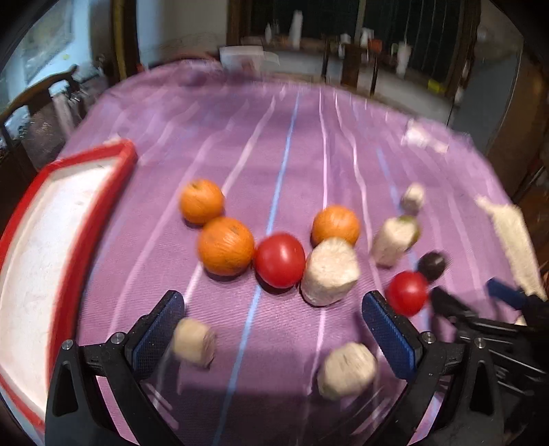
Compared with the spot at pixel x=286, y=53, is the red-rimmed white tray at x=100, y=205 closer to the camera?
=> Yes.
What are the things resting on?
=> A purple striped tablecloth
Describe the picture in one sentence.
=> Black gripper fingers reach over a table where small rounded orange, red and cream objects are scattered near a red-rimmed white tray.
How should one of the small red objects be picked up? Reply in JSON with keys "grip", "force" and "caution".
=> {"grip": "pinch it from opposite sides", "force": "gentle", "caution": "its smooth, rounded surface may slip, and neighbouring objects may be knocked"}
